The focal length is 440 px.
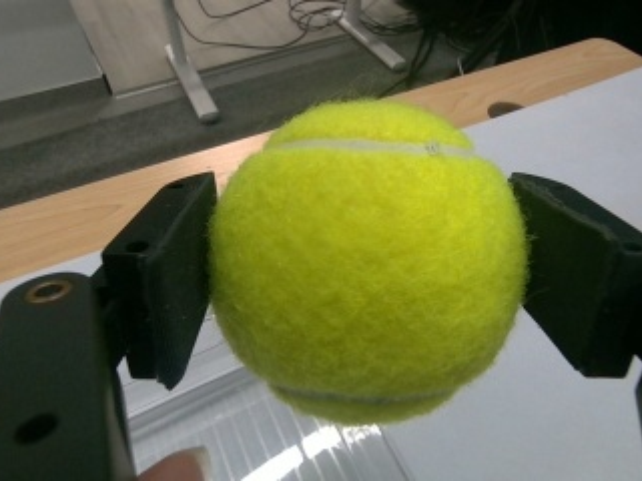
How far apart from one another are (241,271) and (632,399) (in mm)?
285

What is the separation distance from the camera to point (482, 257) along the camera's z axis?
0.209ft

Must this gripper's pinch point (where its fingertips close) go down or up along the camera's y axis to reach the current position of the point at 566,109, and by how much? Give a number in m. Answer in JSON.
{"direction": "up", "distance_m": 0.133}

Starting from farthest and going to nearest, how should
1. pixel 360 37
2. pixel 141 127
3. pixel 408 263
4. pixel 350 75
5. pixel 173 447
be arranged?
pixel 360 37 → pixel 350 75 → pixel 141 127 → pixel 173 447 → pixel 408 263

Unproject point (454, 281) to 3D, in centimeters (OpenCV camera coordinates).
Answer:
(1.9, 0.6, 6.1)

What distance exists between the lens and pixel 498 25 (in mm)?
1480

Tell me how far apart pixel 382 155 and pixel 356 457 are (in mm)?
209

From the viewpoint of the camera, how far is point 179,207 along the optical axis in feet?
0.287

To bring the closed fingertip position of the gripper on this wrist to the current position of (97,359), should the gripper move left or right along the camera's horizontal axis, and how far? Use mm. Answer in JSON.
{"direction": "left", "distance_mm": 38}

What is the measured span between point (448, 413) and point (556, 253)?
18.6cm

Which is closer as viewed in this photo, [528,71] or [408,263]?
[408,263]

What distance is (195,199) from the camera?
0.091 metres

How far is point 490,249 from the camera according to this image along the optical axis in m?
0.065

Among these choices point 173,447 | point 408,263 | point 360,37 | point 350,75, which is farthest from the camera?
point 360,37

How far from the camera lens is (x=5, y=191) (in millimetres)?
1331

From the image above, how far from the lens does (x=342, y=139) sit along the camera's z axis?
0.219ft

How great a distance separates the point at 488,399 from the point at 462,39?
210.0 centimetres

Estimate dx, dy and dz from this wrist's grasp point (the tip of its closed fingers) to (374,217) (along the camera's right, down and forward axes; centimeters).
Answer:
(0.0, 0.1, -4.8)

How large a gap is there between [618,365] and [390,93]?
5.879 ft

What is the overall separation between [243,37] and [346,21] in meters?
0.485

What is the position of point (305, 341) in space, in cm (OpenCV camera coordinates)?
(-0.2, 1.5, 6.3)

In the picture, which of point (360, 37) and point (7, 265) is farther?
point (360, 37)

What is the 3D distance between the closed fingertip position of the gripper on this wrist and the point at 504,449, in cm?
19.4

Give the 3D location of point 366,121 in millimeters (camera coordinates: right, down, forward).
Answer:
(7, -19, 69)

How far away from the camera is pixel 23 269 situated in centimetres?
33.3

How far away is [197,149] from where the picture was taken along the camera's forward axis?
1482 mm

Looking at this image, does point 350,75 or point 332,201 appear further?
point 350,75
